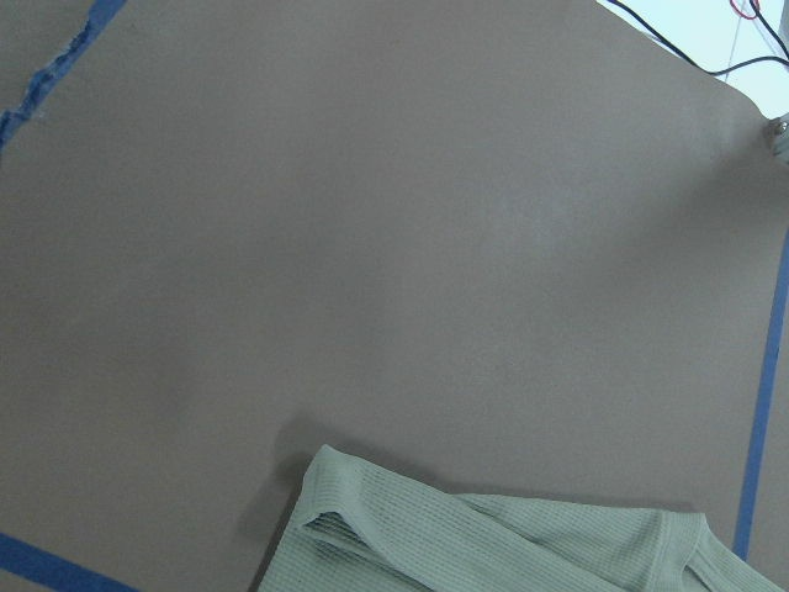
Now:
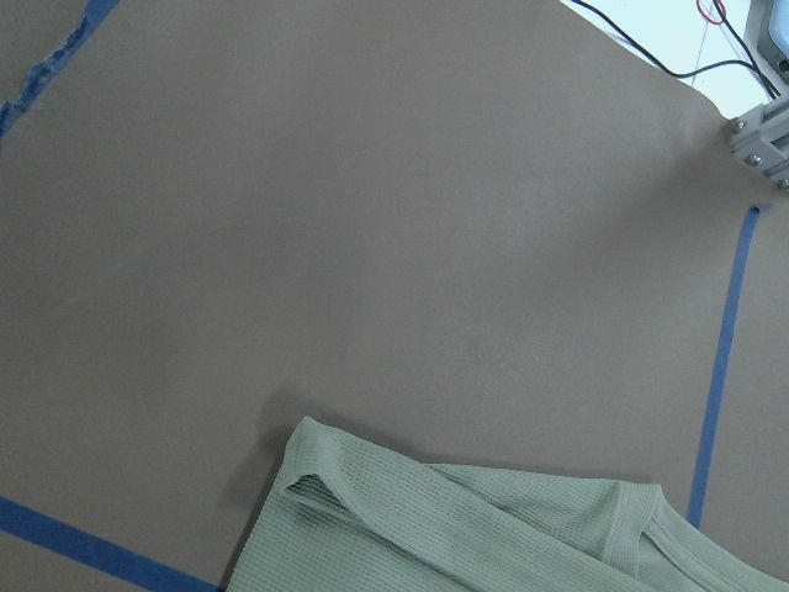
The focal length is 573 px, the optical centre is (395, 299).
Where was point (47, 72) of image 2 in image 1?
[49, 78]
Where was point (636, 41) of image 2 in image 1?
[667, 38]
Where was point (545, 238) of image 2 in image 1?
[578, 248]
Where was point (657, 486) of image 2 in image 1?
[701, 516]
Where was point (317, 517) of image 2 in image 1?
[337, 554]
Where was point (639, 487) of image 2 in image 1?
[682, 517]
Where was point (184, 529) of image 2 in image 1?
[194, 568]
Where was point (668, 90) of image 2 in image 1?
[705, 89]
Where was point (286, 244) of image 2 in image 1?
[303, 259]
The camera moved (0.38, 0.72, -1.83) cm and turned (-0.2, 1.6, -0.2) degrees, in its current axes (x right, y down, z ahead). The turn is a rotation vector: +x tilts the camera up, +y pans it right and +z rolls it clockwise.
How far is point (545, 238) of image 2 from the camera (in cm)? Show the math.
In image 1: (578, 248)
Lens distortion: small
With the camera's turn undone = (578, 248) rotated by (0.2, -1.6, 0.2) degrees = (561, 247)
Shift in x = 561 - 545 = 16 px
Pixels from centre = 561 - 395 = 166 px
Depth = (focal length * move right - pixels from centre * move ahead) / shift = (573 * 0.38 - 166 * (-1.83)) / 16 = (217.74 - (-303.78)) / 16 = 521.52 / 16 = 32.6 cm
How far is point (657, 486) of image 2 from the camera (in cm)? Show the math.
In image 1: (701, 516)
Lens distortion: small
With the camera's turn undone = (701, 516) rotated by (0.2, -1.6, 0.2) degrees = (680, 512)
Shift in y = 512 - 486 = 26 px
Pixels from centre = 512 - 299 = 213 px
Depth = (focal length * move down - pixels from centre * move ahead) / shift = (573 * 0.72 - 213 * (-1.83)) / 26 = (412.56 - (-389.79)) / 26 = 802.35 / 26 = 30.9 cm
